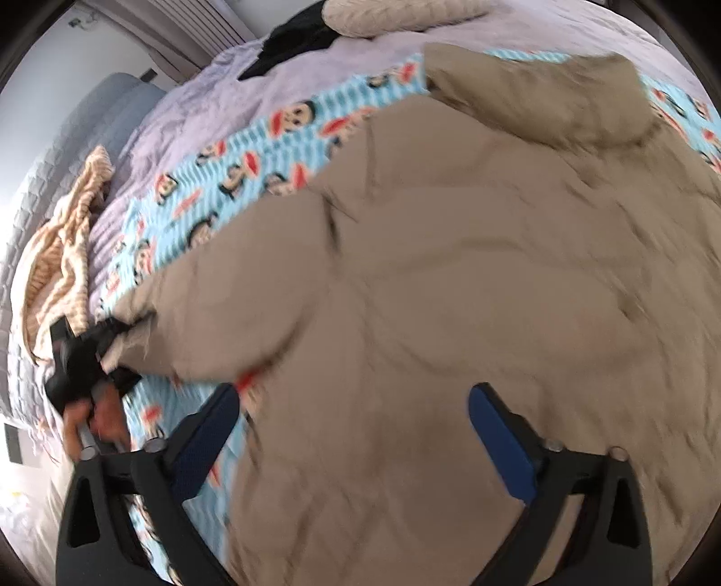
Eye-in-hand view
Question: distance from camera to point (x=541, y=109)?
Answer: 0.13 m

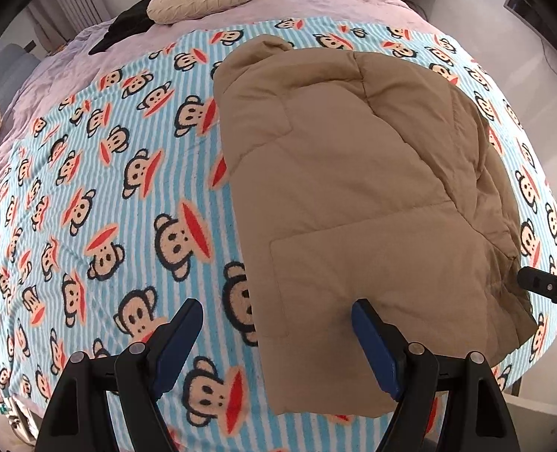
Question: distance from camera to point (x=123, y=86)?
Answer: 0.34 m

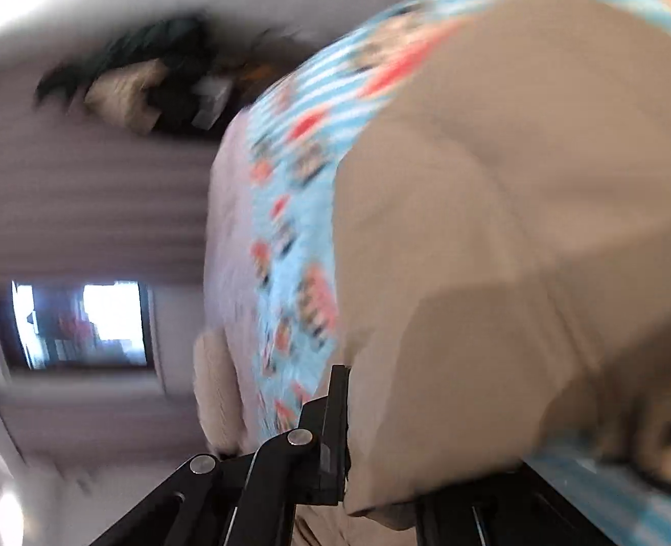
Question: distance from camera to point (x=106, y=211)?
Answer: 1.33 m

